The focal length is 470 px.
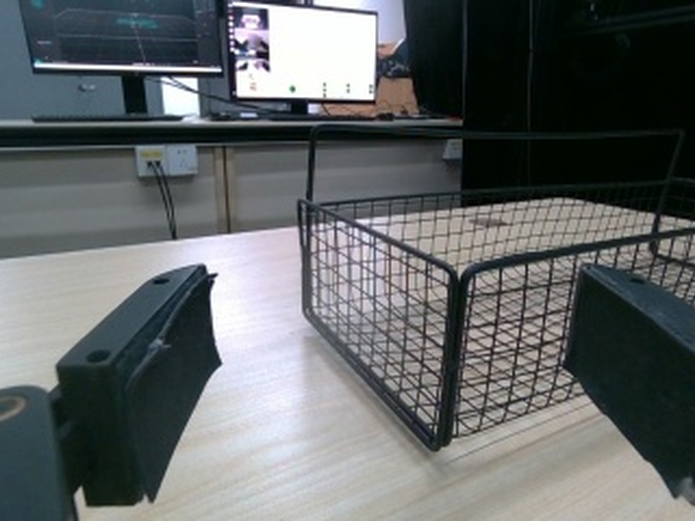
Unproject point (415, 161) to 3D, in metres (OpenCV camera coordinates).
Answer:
(0.202, -0.292, 1.392)

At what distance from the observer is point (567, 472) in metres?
0.202

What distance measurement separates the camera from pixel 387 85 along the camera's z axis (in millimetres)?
1434

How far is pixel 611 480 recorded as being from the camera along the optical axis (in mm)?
198

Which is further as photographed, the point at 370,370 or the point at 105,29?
the point at 105,29

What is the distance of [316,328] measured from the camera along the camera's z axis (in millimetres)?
320

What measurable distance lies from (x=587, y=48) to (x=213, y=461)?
1.337 meters

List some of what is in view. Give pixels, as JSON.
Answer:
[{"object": "wire basket", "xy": [448, 315]}]

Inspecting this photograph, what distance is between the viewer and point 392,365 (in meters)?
0.279

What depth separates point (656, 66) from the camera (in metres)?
1.082

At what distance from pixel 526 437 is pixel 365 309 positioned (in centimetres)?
15.6

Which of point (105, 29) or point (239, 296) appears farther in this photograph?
point (105, 29)

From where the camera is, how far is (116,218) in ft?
3.377

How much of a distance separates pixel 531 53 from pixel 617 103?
0.823ft

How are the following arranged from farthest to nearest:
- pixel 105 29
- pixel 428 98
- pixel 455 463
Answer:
pixel 428 98, pixel 105 29, pixel 455 463

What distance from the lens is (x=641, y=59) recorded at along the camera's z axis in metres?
1.107

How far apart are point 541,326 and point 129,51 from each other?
98.3cm

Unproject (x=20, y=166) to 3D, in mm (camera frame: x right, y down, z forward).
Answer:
(-654, -189, 923)
